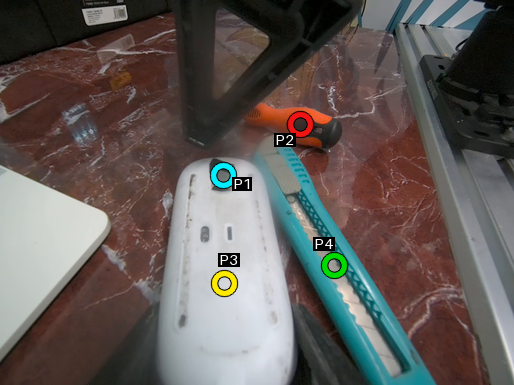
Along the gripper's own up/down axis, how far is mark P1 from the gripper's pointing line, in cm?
up by 4cm
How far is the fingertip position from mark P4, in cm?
6cm
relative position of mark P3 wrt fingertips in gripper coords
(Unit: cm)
left by 0cm; up by 2cm; back by 0cm
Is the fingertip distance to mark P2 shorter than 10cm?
no
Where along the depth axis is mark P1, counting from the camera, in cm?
12cm
